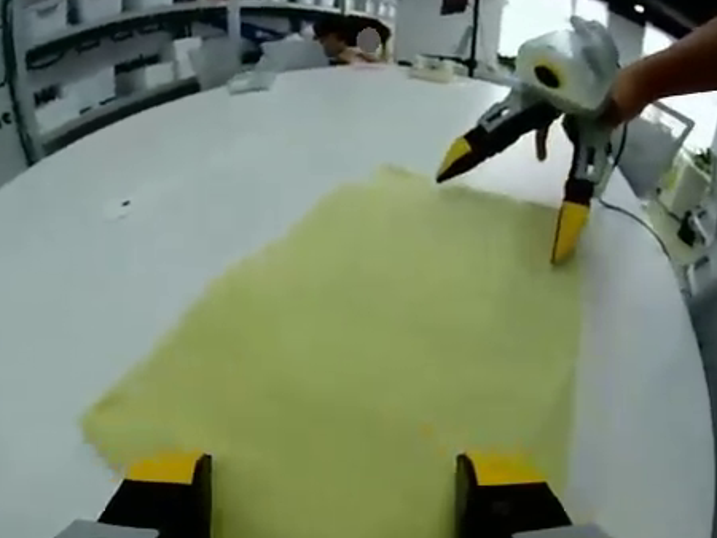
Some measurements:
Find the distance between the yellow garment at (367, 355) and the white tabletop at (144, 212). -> 26.7 centimeters.
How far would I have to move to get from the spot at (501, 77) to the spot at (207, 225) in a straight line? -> 334.7 centimeters.
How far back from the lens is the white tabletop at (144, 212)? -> 28.6 centimeters.
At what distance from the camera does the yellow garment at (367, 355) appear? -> 17.0 centimeters.
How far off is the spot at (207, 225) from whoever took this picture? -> 26.6 centimeters.
